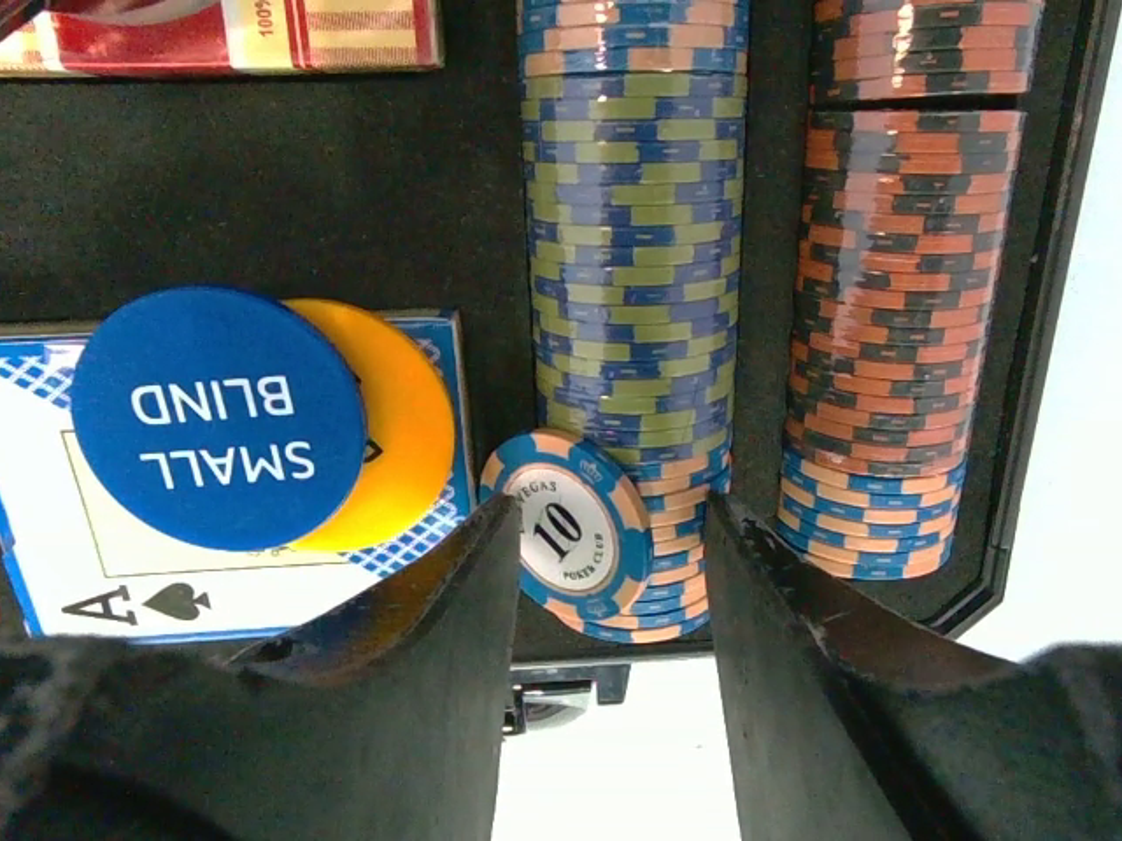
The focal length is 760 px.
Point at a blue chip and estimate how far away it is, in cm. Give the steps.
Position in the image: (218, 412)
Endpoints: (75, 380), (361, 456)
Size in pixels = sqrt((361 - 75)**2 + (456 - 380)**2) = 296 px
Real size ~ 4.8 cm
Distance from the camera = focal length * real size / size in pixels = 760 * 4.8 / 296 = 12.3 cm
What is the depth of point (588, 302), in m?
0.129
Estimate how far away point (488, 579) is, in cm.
10.0
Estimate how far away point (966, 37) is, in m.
0.117
